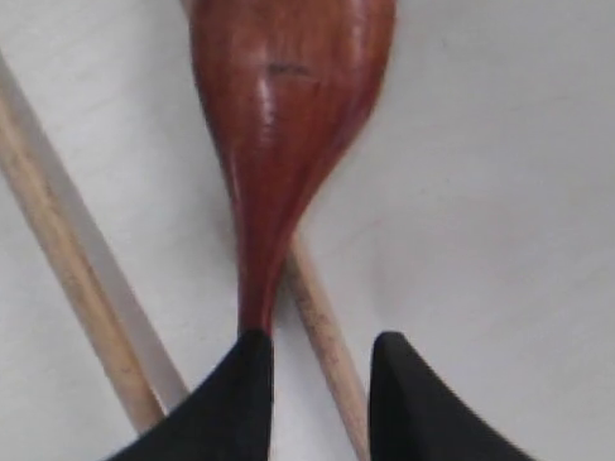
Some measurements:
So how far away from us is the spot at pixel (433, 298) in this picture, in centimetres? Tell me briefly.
Roughly 14.1 centimeters.

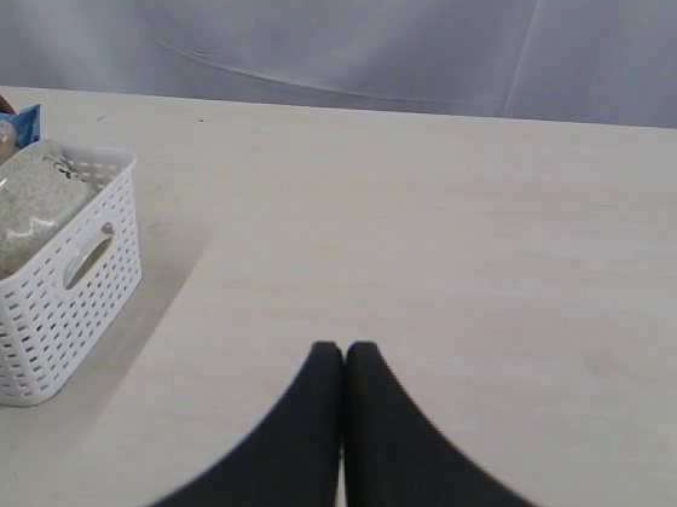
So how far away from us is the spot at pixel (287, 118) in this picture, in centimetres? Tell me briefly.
Roughly 65.8 centimeters.

